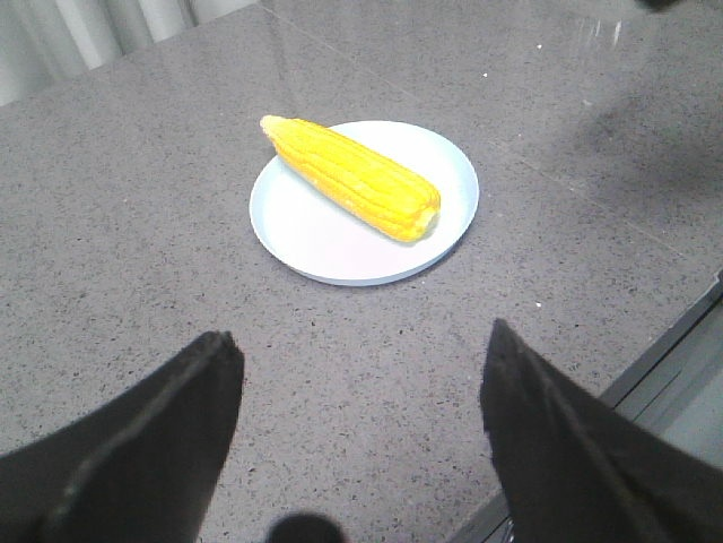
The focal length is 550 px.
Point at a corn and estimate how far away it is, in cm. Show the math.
Position in the image: (390, 197)
Endpoints: (330, 198), (362, 144)
Apparent size = √((362 − 330)² + (198 − 144)²) = 63 px
True size ≈ 4.8 cm
Distance = focal length × true size / apparent size = 550 × 4.8 / 63 = 41.9 cm
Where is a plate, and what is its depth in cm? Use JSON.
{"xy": [318, 238], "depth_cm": 43.6}
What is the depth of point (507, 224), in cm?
43.3
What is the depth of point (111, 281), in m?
0.433
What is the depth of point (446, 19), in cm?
66.2
